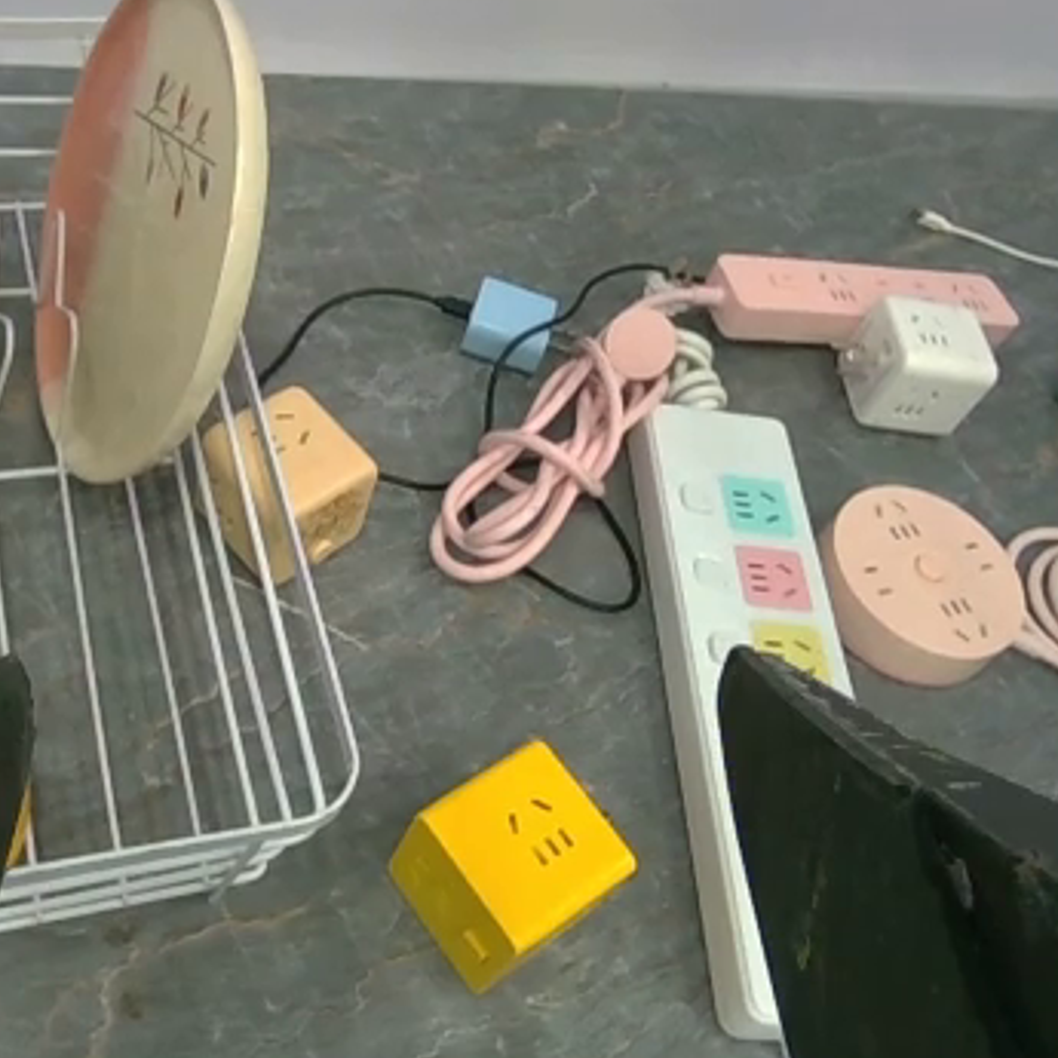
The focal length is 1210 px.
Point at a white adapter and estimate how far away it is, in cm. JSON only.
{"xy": [915, 369], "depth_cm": 63.4}
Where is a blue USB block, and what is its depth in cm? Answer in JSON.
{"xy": [507, 308], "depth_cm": 63.3}
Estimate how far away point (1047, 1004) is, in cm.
7.5
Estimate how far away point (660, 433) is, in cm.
59.6
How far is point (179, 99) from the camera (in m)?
0.47
